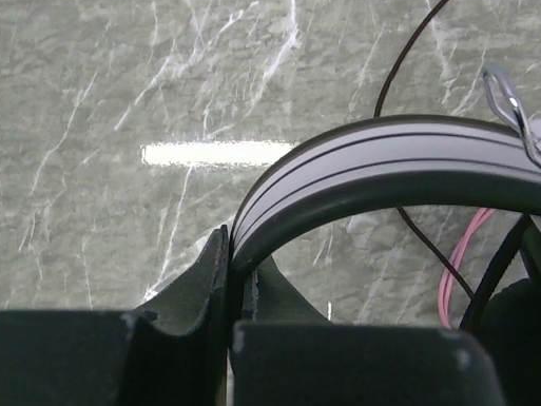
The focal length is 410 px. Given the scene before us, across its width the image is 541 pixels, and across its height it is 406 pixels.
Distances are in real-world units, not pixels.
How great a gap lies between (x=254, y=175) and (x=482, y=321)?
0.216 meters

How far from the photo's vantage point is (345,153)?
95 millimetres

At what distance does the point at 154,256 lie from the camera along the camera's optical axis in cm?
37.1

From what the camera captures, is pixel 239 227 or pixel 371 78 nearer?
pixel 239 227

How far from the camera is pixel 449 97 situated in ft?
1.103

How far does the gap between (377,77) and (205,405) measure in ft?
1.062

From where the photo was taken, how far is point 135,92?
36.6 centimetres

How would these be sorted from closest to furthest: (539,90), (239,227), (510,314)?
(239,227) < (510,314) < (539,90)

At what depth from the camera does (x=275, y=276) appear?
108 mm

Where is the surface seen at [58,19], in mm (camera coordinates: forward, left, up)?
(372, 197, 171)

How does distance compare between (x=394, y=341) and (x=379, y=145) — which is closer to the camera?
(x=394, y=341)

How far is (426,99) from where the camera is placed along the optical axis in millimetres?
338

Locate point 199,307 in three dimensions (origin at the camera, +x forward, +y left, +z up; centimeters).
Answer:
(8.4, 1.4, -2.1)

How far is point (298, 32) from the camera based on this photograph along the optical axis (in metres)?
0.348

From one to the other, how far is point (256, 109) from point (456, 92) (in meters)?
0.164

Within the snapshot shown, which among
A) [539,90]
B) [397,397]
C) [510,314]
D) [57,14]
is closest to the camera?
[397,397]

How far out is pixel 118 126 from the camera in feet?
1.212

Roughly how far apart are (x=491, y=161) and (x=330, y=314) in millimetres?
288

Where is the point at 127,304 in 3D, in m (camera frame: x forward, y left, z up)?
(0.376, 0.131, -0.092)

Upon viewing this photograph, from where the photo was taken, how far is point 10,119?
15.03 inches

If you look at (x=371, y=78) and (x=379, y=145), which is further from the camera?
(x=371, y=78)

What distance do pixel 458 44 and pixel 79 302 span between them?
40.1cm

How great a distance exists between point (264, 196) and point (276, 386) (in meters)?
0.076
